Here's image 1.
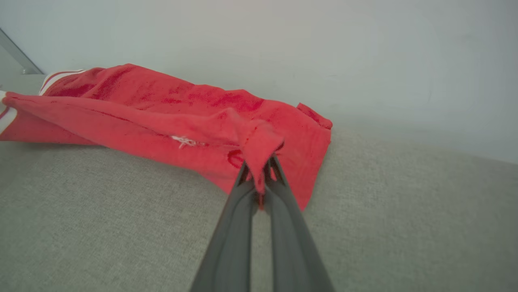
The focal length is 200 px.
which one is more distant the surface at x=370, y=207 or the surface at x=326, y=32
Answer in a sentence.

Comparing the surface at x=326, y=32 and the surface at x=370, y=207, the more distant object is the surface at x=326, y=32.

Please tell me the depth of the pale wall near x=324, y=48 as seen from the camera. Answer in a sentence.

The distance from the camera to the pale wall near x=324, y=48 is 0.326 meters.

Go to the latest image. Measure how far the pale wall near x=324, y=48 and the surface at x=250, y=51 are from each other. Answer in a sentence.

The real-world distance between the pale wall near x=324, y=48 and the surface at x=250, y=51 is approximately 0.131 meters.

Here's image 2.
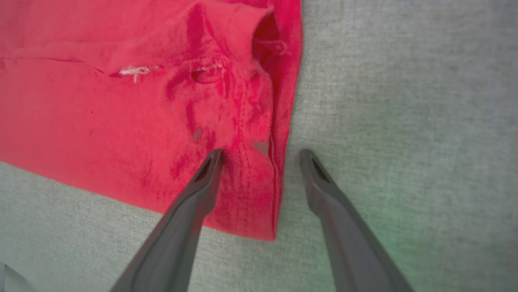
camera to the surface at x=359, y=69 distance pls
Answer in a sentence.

The camera is separated from the surface at x=359, y=69 by 0.085 meters.

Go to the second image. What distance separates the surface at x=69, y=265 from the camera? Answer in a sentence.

The distance from the camera to the surface at x=69, y=265 is 0.155 meters.

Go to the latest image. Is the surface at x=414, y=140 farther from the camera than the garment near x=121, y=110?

Nope

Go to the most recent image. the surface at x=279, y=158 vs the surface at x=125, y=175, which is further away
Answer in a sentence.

Of the surface at x=279, y=158 and the surface at x=125, y=175, the more distant from the viewpoint is the surface at x=125, y=175.

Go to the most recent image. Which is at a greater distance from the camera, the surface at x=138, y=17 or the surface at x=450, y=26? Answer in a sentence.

Between the surface at x=450, y=26 and the surface at x=138, y=17, the one that lies farther from the camera is the surface at x=138, y=17.

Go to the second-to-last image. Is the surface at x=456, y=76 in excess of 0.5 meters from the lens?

Nope

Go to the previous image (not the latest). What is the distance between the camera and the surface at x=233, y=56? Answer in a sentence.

Along the camera's viewing axis, the surface at x=233, y=56 is 0.382 meters out.

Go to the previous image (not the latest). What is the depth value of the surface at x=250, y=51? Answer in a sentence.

The z-distance from the camera to the surface at x=250, y=51 is 0.364 meters.

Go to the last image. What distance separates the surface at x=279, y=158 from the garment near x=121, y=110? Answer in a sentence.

Measured point to point, the surface at x=279, y=158 and the garment near x=121, y=110 are 0.100 meters apart.

